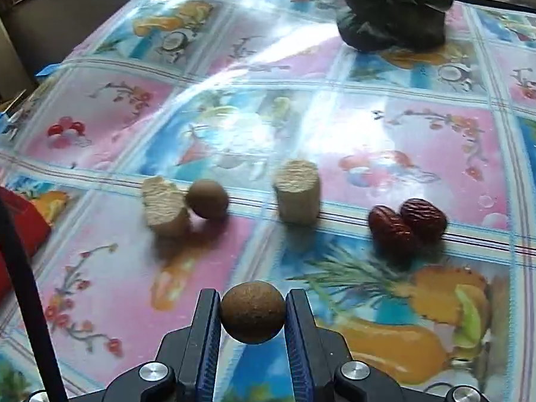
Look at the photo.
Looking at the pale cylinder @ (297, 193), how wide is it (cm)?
2.4cm
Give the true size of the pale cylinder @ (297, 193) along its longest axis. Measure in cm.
3.7cm
